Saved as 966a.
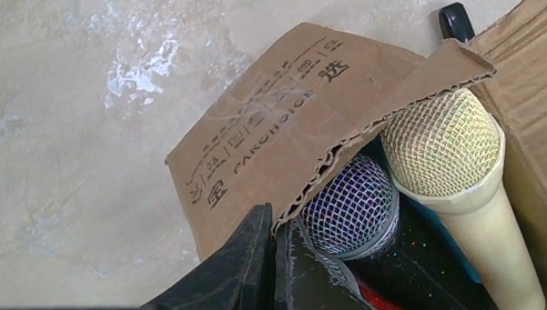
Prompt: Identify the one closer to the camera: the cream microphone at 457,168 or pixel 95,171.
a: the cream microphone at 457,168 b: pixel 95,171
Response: a: the cream microphone at 457,168

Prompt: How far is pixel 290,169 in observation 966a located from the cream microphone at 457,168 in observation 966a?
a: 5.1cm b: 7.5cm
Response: b: 7.5cm

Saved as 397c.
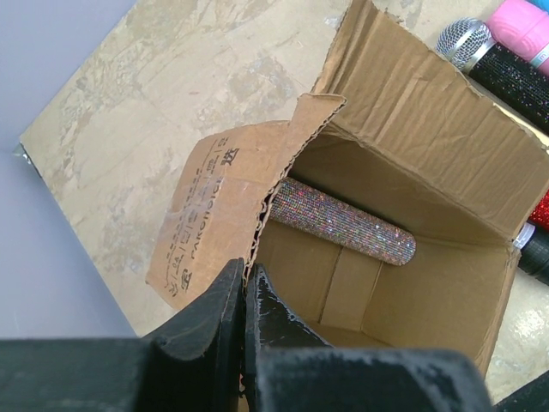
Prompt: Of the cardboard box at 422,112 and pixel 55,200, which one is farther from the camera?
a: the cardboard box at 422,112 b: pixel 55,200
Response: b: pixel 55,200

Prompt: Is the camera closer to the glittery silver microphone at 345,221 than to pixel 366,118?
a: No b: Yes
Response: a: No

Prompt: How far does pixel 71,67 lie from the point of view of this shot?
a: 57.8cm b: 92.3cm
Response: a: 57.8cm

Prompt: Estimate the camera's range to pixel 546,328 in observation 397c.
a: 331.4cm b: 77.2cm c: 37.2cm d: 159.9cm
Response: c: 37.2cm

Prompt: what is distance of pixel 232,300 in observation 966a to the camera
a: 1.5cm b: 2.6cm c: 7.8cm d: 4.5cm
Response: c: 7.8cm

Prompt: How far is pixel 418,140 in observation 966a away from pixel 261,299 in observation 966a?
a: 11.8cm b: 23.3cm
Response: a: 11.8cm

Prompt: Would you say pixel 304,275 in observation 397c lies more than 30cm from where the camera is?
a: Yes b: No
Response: a: Yes

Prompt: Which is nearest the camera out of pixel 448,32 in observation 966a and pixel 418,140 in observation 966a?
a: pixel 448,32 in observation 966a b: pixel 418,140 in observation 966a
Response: b: pixel 418,140 in observation 966a

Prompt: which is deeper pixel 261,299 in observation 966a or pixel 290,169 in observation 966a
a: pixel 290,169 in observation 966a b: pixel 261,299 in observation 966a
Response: a: pixel 290,169 in observation 966a

